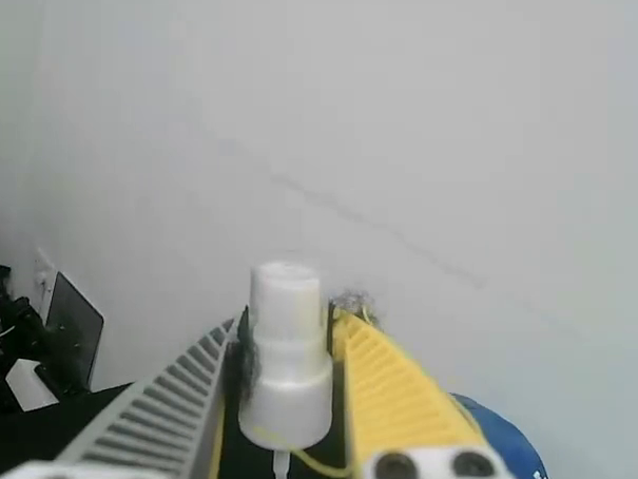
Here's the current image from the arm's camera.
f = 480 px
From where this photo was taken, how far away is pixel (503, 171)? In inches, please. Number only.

24.6

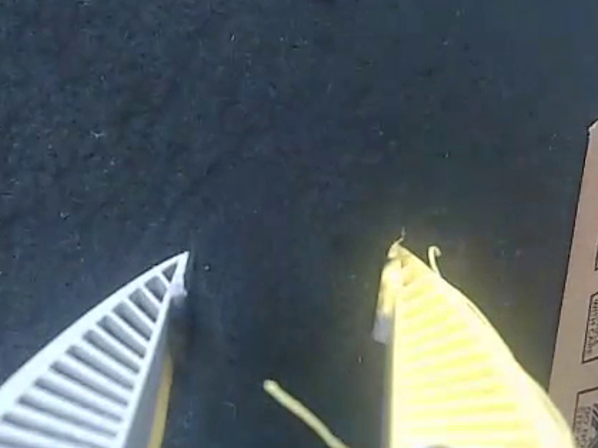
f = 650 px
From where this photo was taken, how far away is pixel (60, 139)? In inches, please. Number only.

7.5

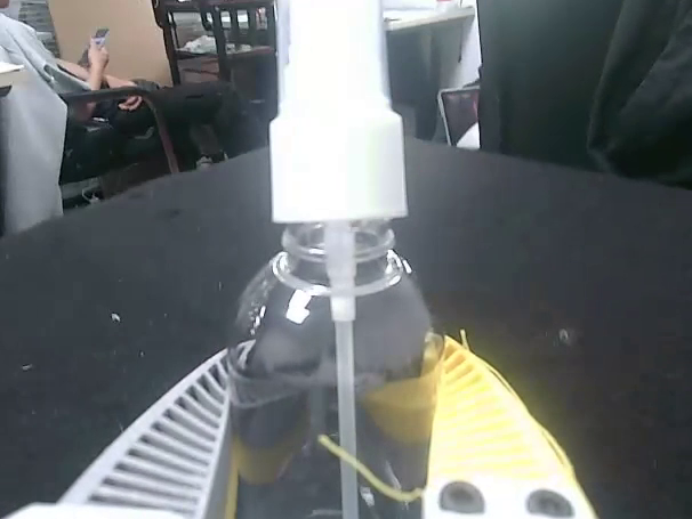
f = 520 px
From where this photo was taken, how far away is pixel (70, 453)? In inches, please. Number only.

7.4

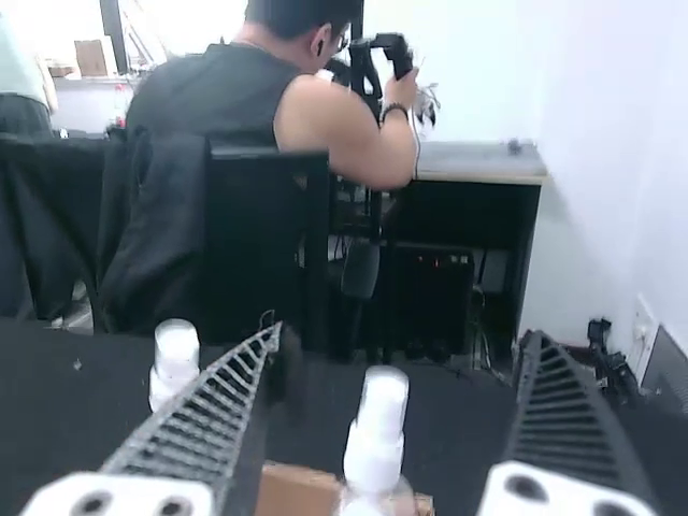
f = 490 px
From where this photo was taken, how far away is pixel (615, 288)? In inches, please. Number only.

59.8

